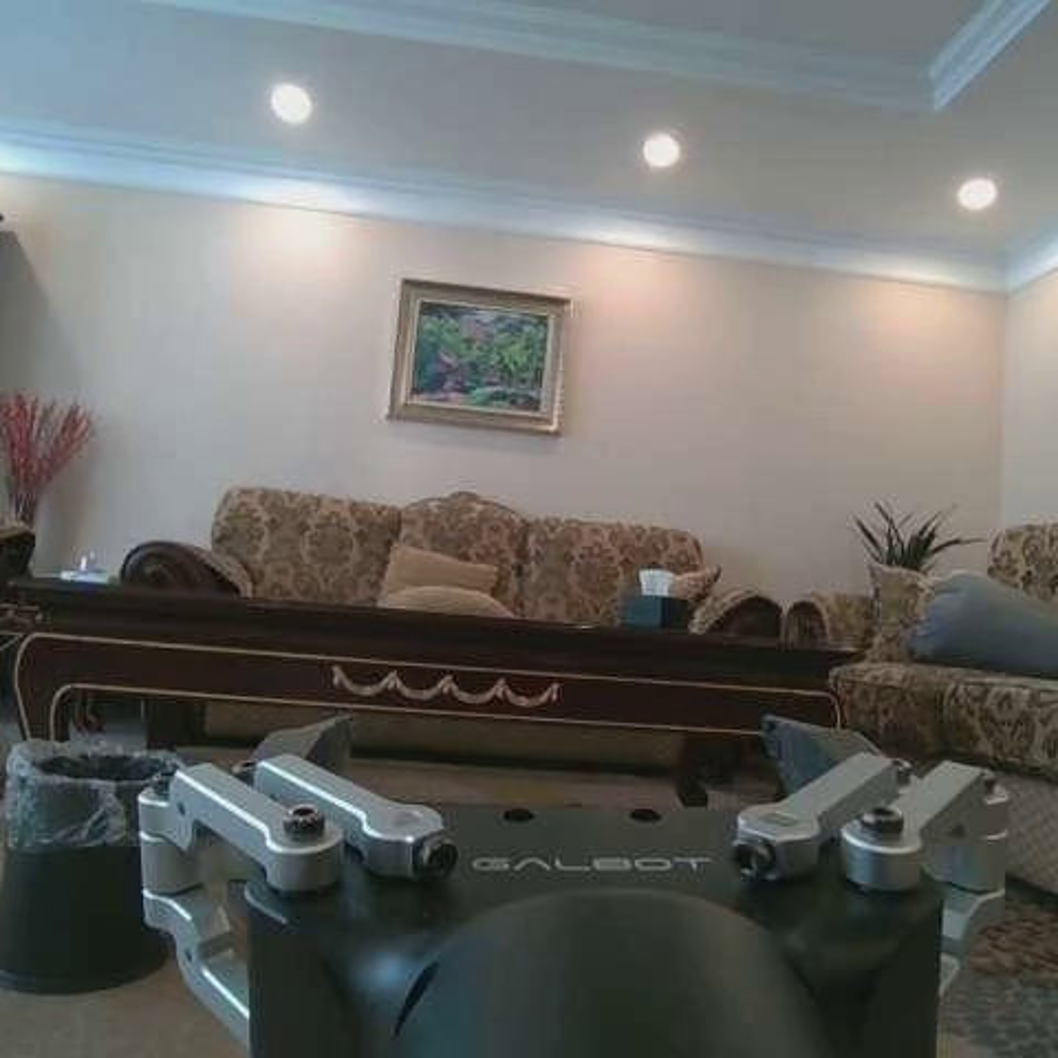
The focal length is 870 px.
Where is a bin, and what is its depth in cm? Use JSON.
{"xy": [71, 893], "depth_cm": 108.4}
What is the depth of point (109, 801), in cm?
109.3
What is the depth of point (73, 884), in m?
1.083
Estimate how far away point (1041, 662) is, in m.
2.263
